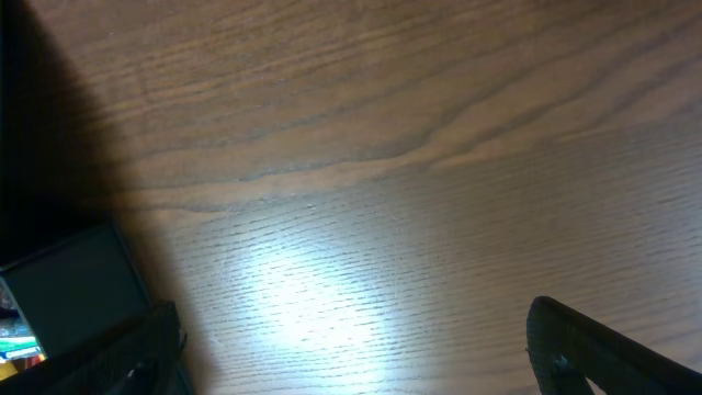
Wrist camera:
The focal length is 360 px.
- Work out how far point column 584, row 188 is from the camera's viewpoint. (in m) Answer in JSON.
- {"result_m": 0.223}
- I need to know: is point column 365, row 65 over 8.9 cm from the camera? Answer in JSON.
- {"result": true}
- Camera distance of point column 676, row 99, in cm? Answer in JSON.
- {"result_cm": 20.5}
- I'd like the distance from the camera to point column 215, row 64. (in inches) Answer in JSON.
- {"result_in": 8.6}
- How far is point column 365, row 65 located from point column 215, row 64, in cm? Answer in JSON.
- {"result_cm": 9.3}
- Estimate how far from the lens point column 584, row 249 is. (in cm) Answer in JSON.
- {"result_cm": 23.4}
